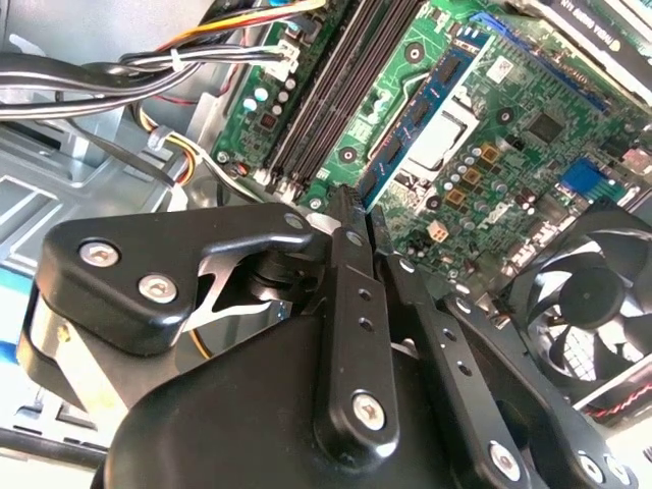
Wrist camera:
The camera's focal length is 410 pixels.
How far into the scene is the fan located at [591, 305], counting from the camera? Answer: 22.0 centimetres
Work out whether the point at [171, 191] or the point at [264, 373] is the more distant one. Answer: the point at [171, 191]
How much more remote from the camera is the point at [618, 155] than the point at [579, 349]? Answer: 4.5 centimetres
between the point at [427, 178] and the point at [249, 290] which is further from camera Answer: the point at [427, 178]
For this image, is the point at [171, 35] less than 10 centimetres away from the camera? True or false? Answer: false
